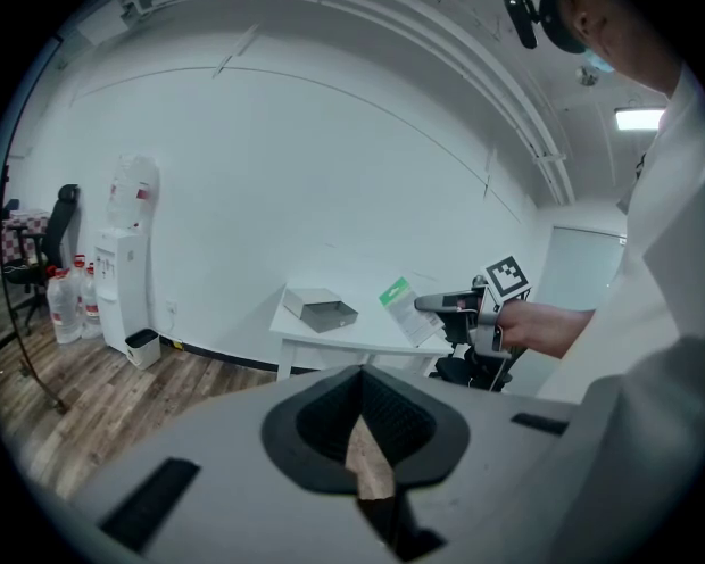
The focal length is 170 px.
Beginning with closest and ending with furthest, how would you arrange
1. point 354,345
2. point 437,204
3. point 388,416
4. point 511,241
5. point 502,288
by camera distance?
point 388,416 < point 502,288 < point 354,345 < point 437,204 < point 511,241

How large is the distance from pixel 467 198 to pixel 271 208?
1535mm

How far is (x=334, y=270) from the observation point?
111.4cm

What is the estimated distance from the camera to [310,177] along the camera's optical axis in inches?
36.63

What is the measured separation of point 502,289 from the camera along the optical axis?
20.5 cm

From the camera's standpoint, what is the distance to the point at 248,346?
3.589ft

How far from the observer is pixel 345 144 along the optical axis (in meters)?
0.917

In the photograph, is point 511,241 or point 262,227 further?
point 511,241

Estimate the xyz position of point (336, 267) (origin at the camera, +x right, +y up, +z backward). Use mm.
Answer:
(-108, 93, -1112)

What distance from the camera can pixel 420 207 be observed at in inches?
45.10

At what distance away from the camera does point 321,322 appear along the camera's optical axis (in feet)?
1.943

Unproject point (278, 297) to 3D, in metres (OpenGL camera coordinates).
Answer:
(-0.484, -0.099, -1.064)

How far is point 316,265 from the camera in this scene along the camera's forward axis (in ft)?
3.535

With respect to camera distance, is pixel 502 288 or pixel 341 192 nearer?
pixel 502 288

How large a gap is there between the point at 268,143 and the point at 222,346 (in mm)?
1393

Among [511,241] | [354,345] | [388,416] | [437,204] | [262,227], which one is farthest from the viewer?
[511,241]

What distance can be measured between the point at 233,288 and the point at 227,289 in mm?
42

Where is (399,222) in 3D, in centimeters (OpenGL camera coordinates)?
(32.8, 41.9, -113.8)

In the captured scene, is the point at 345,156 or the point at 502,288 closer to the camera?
the point at 502,288

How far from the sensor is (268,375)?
3.724 ft

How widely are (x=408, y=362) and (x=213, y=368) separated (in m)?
1.653

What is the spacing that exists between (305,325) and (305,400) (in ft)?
1.955

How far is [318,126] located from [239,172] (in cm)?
55.9
